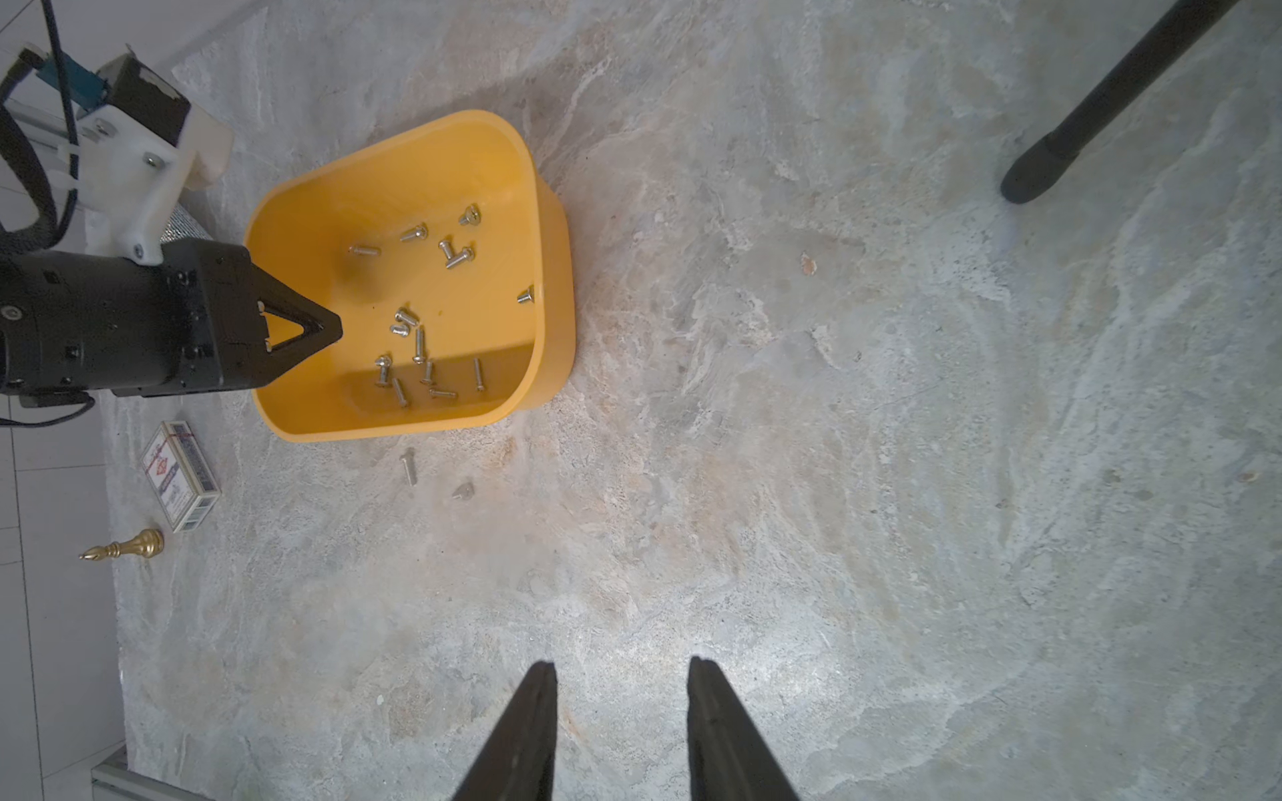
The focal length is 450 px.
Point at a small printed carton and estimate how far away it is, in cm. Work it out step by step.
Location: (179, 476)
Endpoints: (158, 428), (201, 521)
Span in the image = √((201 - 158)² + (521 - 428)²) = 102 px
Actual span ≈ 10.2 cm
Distance from the camera = focal length · actual span / span in the image = 450 · 10.2 / 102 = 45.0 cm
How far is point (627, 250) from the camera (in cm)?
28.9
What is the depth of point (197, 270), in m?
0.226
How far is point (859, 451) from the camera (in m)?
0.245
